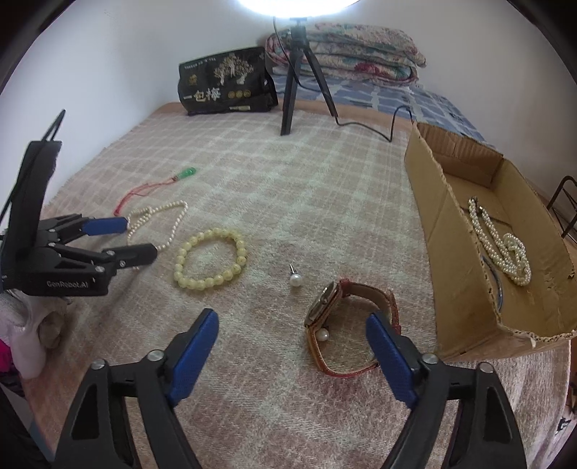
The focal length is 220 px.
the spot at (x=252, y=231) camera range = 18.4 centimeters
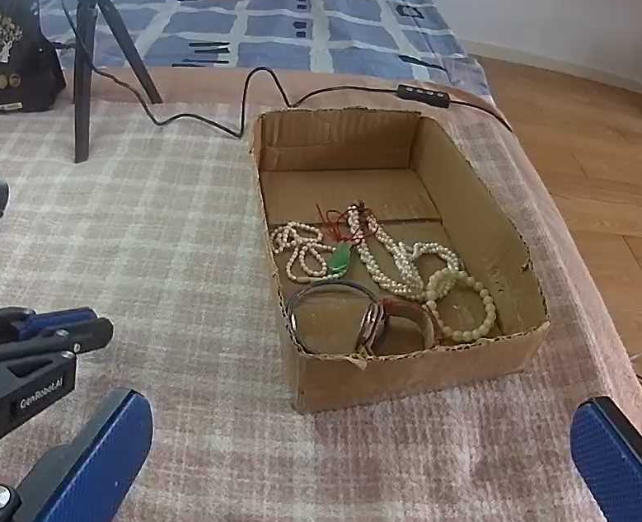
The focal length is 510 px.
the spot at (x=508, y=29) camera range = 160.8 centimeters
